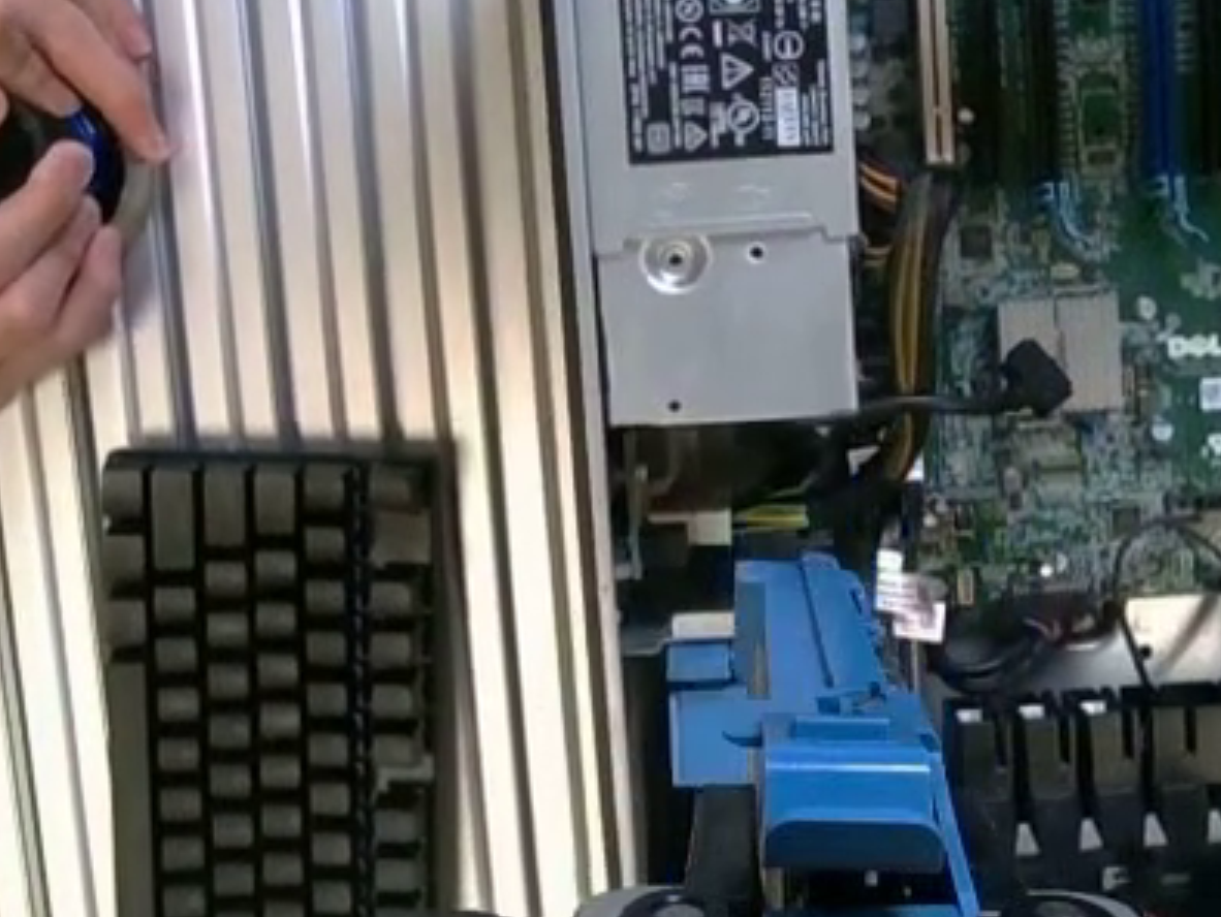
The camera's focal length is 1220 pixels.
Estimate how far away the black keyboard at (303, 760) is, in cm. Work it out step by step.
Physical size ~ 12.0 cm
Opposite edges: (113, 760), (432, 760)
Size in the image = 432 - 113 = 319 px
Distance from the camera = focal length * physical size / size in the image = 1220 * 12.0 / 319 = 45.9 cm
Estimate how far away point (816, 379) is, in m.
0.307
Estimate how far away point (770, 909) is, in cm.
11.6
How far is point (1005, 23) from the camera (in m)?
0.440
